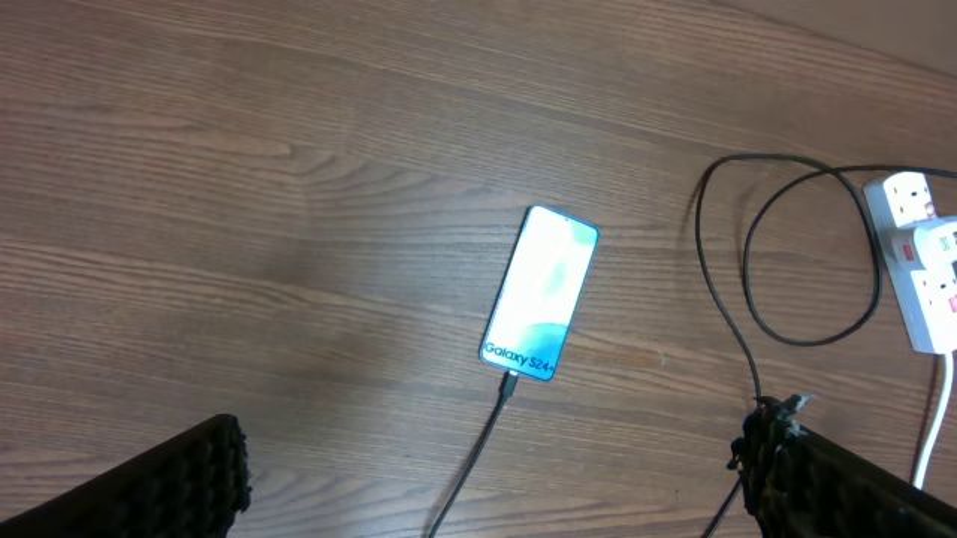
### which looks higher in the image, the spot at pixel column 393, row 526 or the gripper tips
In the image, the gripper tips appear higher than the spot at pixel column 393, row 526.

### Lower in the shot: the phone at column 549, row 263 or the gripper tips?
In the shot, the gripper tips appear lower than the phone at column 549, row 263.

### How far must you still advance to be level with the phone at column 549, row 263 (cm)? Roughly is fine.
35 cm or so.

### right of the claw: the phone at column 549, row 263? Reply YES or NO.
YES

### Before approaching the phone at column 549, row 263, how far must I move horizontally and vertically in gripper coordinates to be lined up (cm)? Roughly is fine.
Move 7 cm right and 13 cm down.

